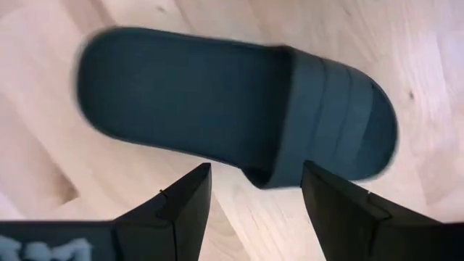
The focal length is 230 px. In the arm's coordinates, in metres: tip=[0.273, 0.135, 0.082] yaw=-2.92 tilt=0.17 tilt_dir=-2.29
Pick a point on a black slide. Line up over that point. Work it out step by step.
Black slide: at (258, 107)
Going straight down, the gripper lands at: (232, 129)
Gap right in the image: about 0.020 m
Gap up in the image: about 0.017 m
Image right, in the arm's axes = (cos(yaw), sin(yaw)) = (cos(-2.92), sin(-2.92)) = (-0.976, -0.220)
Image up, in the arm's axes = (-sin(yaw), cos(yaw)) = (0.220, -0.976)
Move = gap right * image right + gap up * image up = 0.020 * (-0.976, -0.220) + 0.017 * (0.220, -0.976) = (-0.016, -0.021) m
New position = tip + move = (0.273, 0.135) + (-0.016, -0.021) = (0.257, 0.114) m
Distance to move = sqrt((-0.016)^2 + (-0.021)^2) = 0.026 m
Lined up before moving (within 0.02 m)? 0.026 >= 0.02, so no
